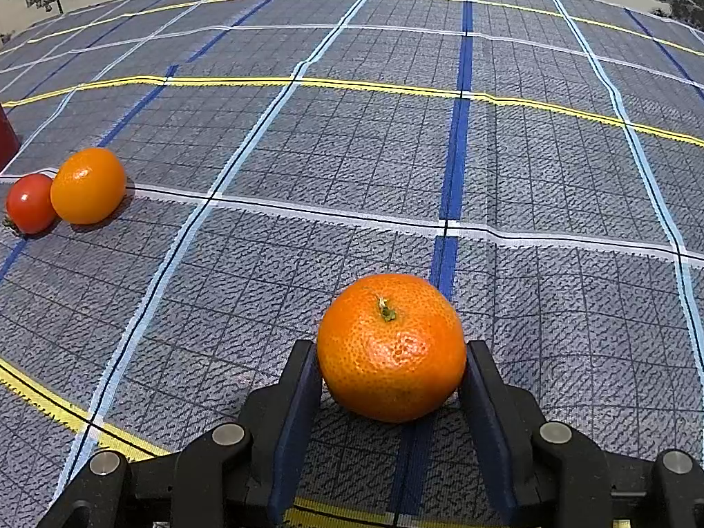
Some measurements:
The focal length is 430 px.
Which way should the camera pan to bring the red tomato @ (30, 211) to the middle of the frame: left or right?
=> left
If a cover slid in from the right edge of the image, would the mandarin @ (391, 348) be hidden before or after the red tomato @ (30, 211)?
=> before
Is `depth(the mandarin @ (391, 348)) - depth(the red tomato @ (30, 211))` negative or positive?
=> negative
